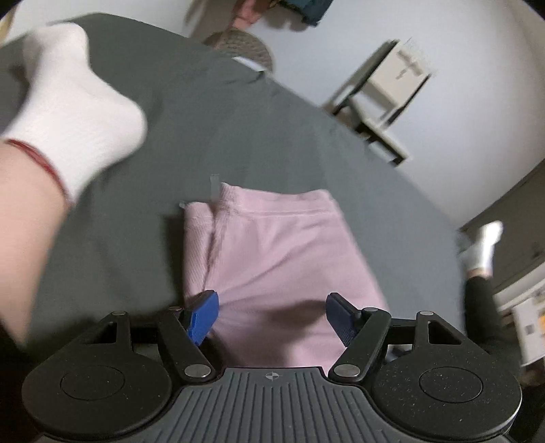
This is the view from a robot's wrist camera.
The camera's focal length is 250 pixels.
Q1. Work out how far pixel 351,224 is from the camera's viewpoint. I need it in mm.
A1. 313 mm

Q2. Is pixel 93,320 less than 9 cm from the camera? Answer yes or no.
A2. No

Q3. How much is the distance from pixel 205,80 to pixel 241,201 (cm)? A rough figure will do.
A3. 25 cm

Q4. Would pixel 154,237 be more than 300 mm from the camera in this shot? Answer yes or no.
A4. No

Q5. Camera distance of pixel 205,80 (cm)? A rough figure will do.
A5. 32 cm

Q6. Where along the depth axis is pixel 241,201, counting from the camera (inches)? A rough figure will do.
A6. 7 in

